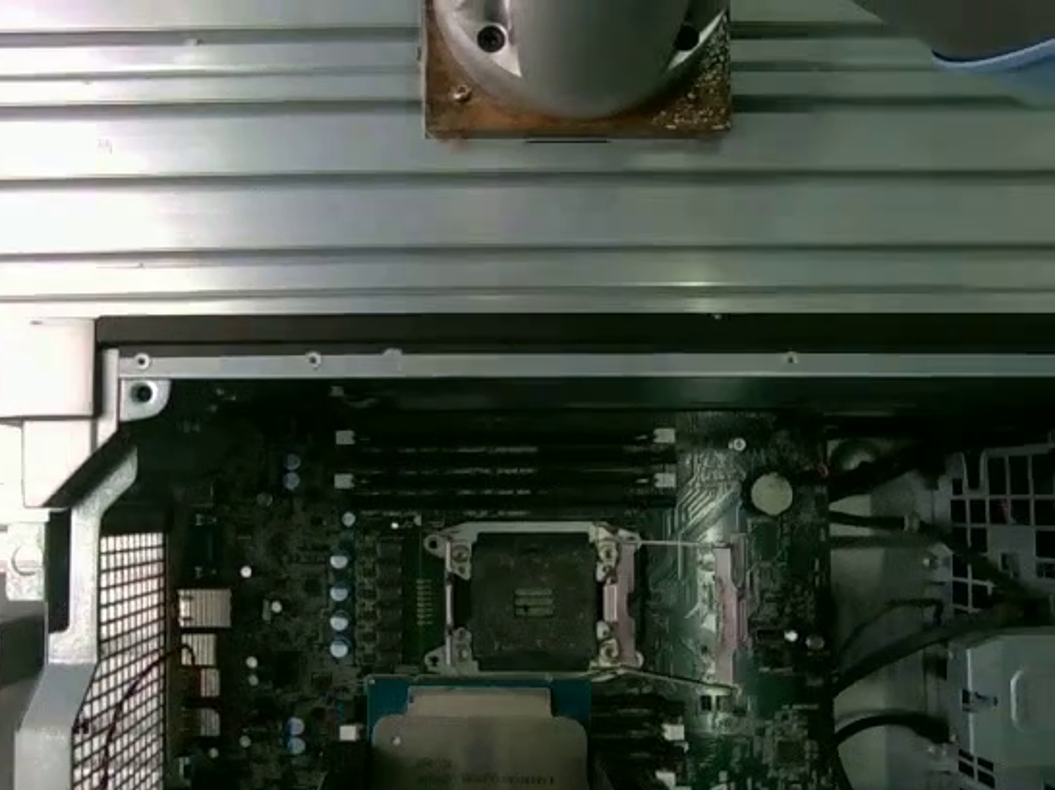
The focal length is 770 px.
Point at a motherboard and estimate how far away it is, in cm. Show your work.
Location: (370, 536)
Opposite edges: (178, 589), (827, 639)
Apparent size = √((827 - 178)² + (639 - 589)²) = 651 px
Actual size ≈ 30.3 cm
Depth = focal length · actual size / apparent size = 770 · 30.3 / 651 = 35.8 cm
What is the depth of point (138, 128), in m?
0.401
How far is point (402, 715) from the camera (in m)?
0.151
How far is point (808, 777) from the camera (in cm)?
36.1
